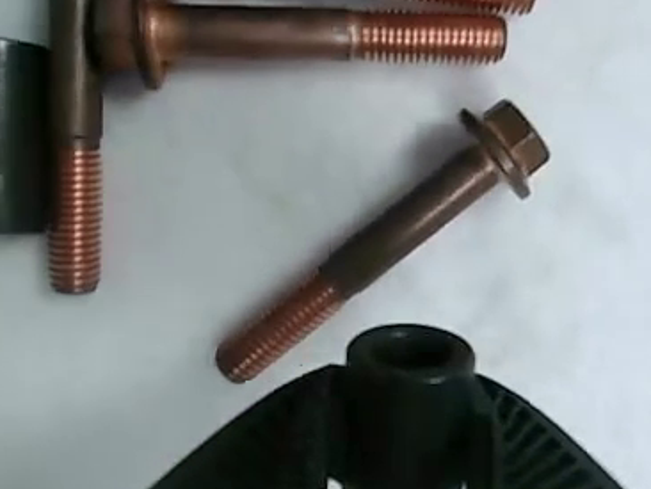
> Let me know the depth of the single bolt at 383,235. (in centimeters) Reply in plain English.
15.9 cm from the camera.
> Identify the one closer to the camera: pixel 139,68 or pixel 491,470. Reply in plain English.
Pixel 491,470 is closer.
> What depth would a depth sensor at the camera report for pixel 210,16 in centimeters? Reply in plain English.
Depth: 15.7 cm.
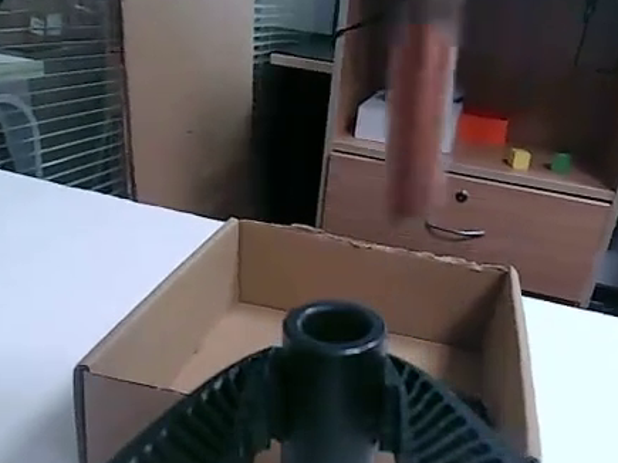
> Let me know the depth of the cardboard box at 156,372. (in centimeters) Reply in plain English.
25.9 cm from the camera.
> Identify the one closer to the camera: the black sleeve at 333,423 or pixel 496,337. Reply in plain English.
The black sleeve at 333,423 is closer.
> What depth would a depth sensor at the camera report for pixel 117,40 in centimeters? Reply in plain English.
Depth: 91.7 cm.
